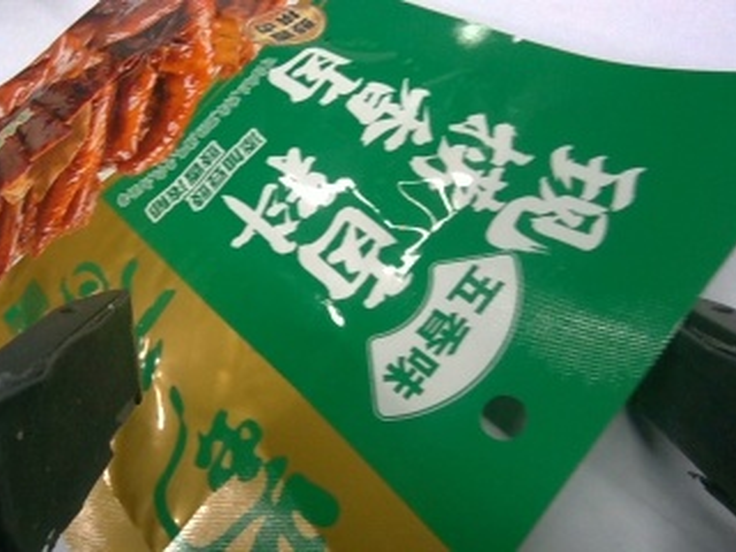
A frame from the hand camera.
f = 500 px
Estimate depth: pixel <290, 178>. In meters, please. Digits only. 0.129
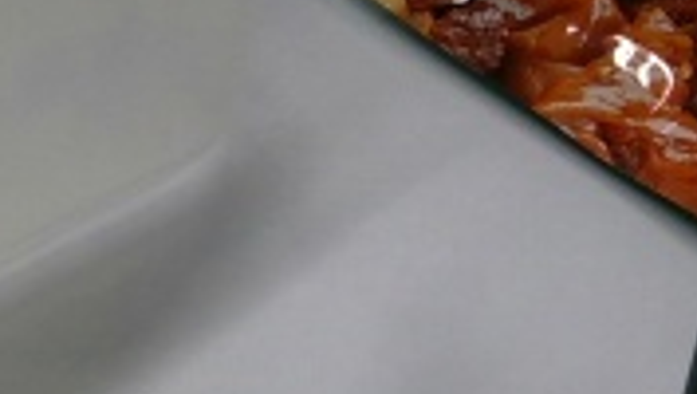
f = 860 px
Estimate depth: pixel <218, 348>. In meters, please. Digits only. 0.165
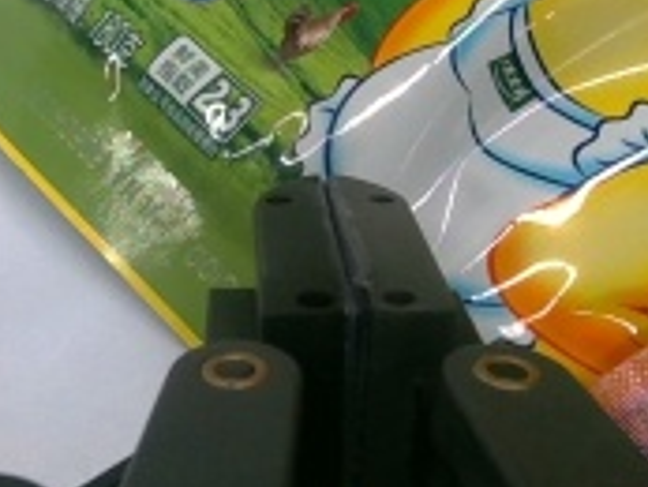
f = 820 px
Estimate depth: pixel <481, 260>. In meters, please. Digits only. 0.102
